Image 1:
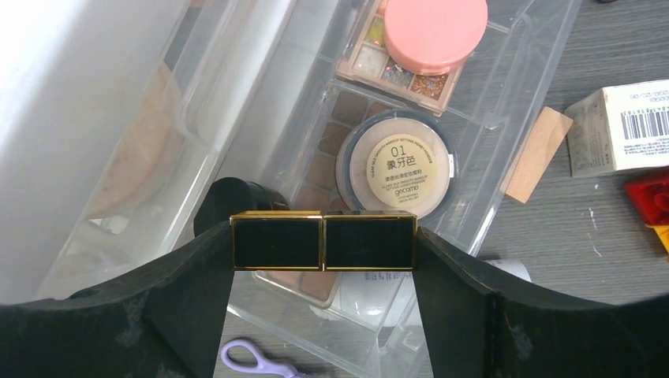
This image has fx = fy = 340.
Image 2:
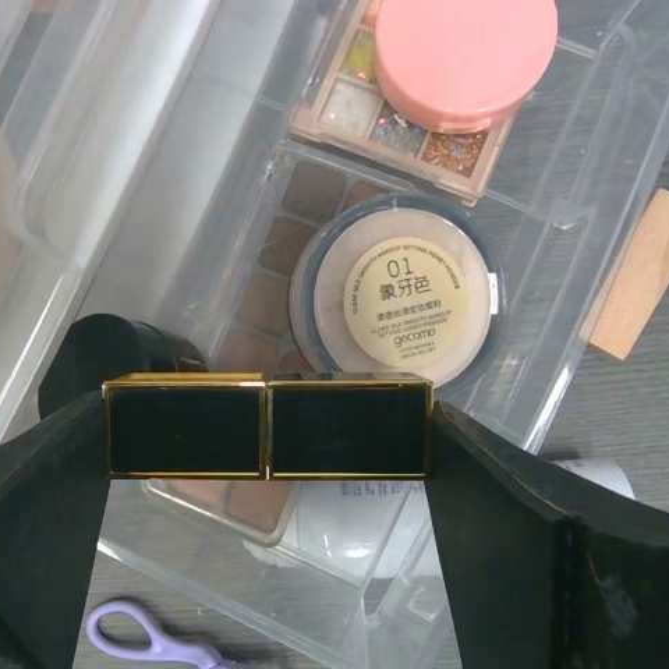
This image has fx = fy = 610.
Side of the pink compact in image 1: right.
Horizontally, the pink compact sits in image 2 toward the right.
